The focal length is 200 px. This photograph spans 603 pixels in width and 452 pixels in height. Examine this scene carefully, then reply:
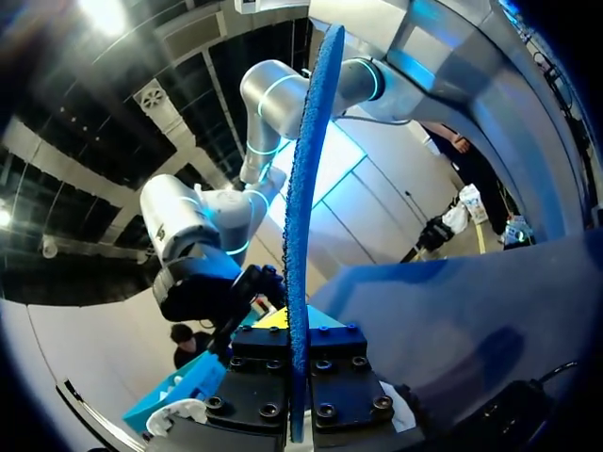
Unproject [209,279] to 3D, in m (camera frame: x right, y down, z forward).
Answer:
(-0.081, 0.044, 0.162)

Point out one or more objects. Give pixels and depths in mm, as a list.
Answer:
- insole (301, 236): 67 mm

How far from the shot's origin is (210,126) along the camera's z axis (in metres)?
3.932

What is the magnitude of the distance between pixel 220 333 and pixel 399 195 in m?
2.393

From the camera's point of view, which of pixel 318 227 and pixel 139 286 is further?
pixel 139 286

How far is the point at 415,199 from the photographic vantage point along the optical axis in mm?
2127

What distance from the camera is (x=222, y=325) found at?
0.641 feet

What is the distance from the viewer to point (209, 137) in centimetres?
408.8

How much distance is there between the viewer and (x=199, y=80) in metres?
2.813

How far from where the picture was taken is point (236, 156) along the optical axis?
508.5cm

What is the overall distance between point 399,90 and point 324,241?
1840 millimetres

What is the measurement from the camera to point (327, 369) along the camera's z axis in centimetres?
6.1

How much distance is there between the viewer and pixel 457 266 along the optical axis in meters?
0.267

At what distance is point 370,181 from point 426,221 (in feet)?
2.850

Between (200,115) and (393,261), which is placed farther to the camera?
(200,115)

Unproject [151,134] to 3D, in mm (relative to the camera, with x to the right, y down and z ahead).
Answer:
(-3203, -2077, 3023)

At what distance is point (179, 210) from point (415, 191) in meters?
2.509

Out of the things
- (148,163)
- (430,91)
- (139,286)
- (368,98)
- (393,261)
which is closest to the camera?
(430,91)
